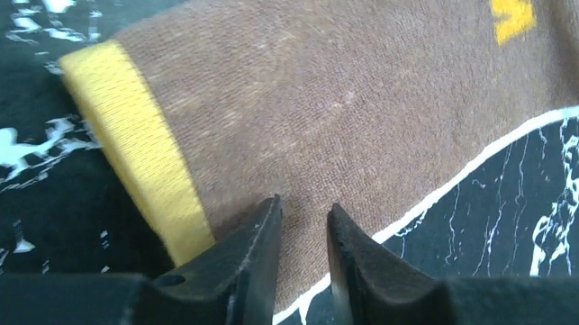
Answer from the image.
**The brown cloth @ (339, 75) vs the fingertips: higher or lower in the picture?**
higher

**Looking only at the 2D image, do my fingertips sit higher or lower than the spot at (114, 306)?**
higher

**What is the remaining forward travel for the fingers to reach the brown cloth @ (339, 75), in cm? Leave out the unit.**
5.1

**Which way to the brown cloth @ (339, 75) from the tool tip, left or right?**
right

